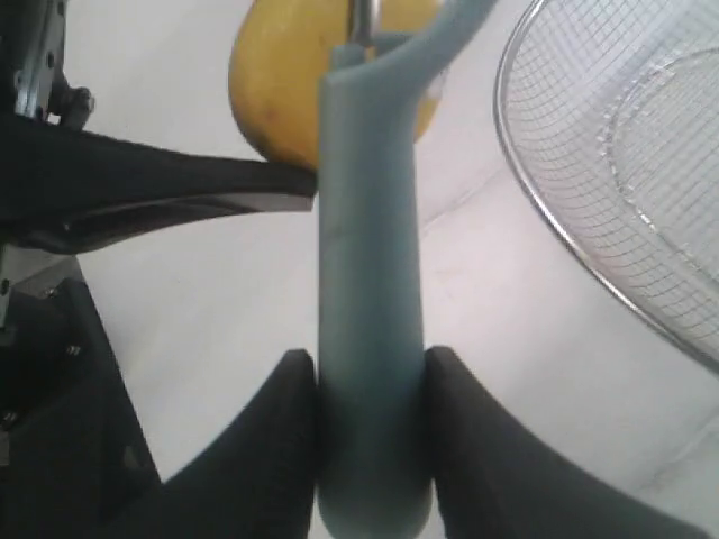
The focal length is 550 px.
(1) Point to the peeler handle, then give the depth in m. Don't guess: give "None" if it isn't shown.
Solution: (369, 293), 0.102 m
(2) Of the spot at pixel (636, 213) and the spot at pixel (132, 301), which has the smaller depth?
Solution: The spot at pixel (636, 213).
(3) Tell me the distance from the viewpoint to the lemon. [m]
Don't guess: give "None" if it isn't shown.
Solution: About 0.133 m.
